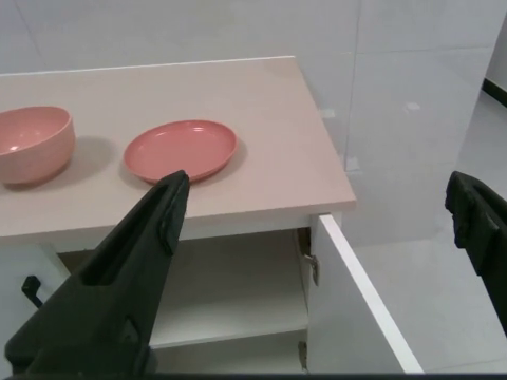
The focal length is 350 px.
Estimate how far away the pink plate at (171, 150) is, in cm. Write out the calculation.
Real size ≈ 16.8 cm
Edges: (124, 152), (235, 149)
Size in pixels = sqrt((235 - 124)^2 + (152 - 149)^2) = 111 px
Depth = focal length * real size / size in pixels = 350 * 16.8 / 111 = 53.0 cm
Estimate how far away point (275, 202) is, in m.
0.449
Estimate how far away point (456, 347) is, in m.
1.036
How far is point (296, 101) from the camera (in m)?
0.678
